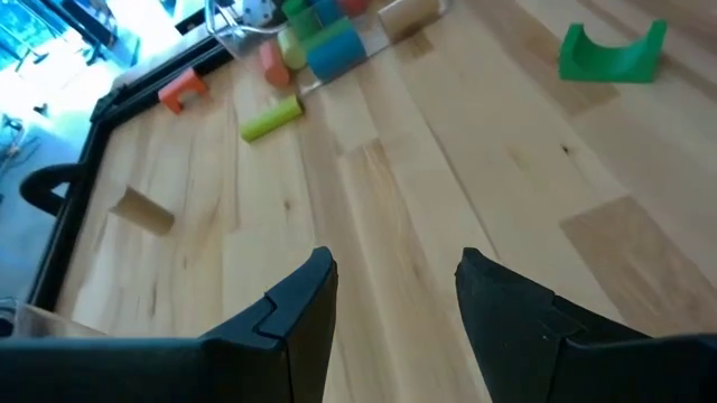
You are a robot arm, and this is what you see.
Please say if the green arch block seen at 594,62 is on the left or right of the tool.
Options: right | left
right

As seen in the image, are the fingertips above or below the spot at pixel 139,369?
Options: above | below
above

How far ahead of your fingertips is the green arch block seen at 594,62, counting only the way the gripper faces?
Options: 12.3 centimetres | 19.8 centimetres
19.8 centimetres

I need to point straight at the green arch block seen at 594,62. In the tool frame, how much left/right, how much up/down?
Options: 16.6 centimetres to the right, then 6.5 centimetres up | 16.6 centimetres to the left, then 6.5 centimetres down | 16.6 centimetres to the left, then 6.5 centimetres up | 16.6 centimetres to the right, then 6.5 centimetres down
16.6 centimetres to the right, then 6.5 centimetres up

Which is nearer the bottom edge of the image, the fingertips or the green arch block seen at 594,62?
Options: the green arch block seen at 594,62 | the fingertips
the fingertips

